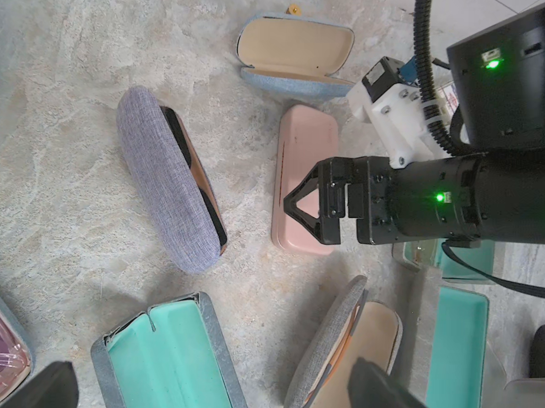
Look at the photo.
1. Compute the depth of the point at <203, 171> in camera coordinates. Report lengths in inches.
12.4
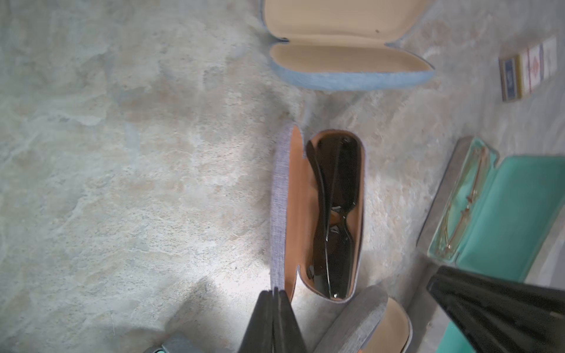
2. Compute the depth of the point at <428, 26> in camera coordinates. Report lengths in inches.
8.8
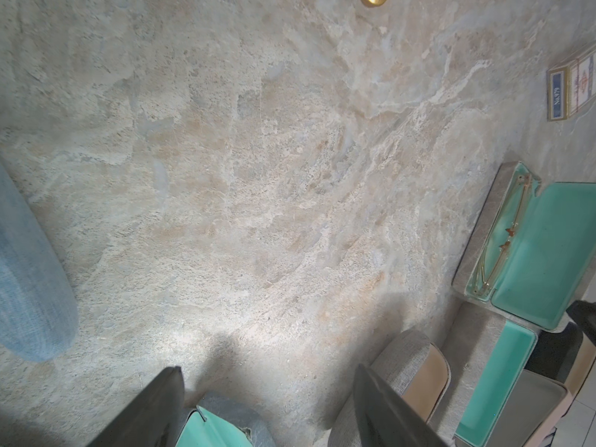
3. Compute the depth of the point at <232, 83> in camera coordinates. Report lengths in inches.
7.1
